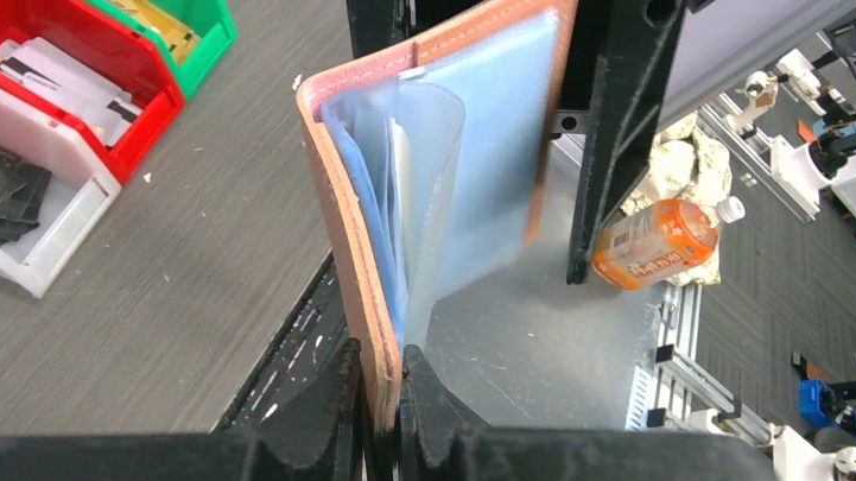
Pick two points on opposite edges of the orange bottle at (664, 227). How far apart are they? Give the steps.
Physical span ≈ 10.1 cm
Endpoints: (654, 203), (683, 271)
Span in the image = √((683 - 654)² + (271 - 203)²) = 74 px
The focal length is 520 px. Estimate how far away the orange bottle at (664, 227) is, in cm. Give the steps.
Depth = focal length · physical span / span in the image = 520 · 10.1 / 74 = 71.0 cm
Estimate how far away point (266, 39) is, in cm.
63.3
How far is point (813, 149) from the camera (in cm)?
117.0
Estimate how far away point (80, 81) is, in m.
0.487
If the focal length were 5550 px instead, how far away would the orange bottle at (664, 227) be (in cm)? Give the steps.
Depth = focal length · physical span / span in the image = 5550 · 10.1 / 74 = 757.5 cm
